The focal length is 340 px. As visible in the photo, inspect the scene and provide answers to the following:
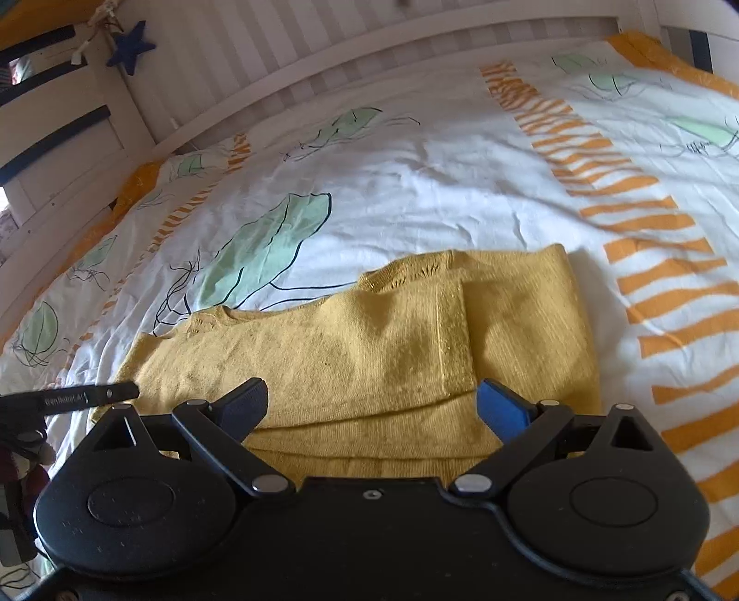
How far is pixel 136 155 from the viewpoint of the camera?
107.0cm

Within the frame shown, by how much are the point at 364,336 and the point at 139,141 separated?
1463 millimetres

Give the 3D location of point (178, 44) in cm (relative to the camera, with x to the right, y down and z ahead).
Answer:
(-73.2, -96.4, 85.9)

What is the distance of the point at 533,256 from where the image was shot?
217 mm

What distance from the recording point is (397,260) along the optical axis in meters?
0.271

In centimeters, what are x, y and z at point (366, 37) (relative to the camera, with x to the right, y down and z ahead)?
(-2.3, -78.8, 80.7)

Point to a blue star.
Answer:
(130, 46)

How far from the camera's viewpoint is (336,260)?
0.318 meters

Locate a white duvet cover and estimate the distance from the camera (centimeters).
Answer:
(439,185), 34.0 centimeters

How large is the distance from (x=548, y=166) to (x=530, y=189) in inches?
2.17

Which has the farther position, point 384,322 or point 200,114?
point 200,114

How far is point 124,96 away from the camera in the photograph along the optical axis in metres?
0.954

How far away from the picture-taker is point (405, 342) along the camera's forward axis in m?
0.199

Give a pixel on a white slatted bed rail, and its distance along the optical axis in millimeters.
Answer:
(324, 60), 876 millimeters

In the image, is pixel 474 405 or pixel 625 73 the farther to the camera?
pixel 625 73

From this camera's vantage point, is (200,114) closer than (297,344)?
No

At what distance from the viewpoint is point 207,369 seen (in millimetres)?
264

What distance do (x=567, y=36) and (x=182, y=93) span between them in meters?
1.359

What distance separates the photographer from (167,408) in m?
0.246

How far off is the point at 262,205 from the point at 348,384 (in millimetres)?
478
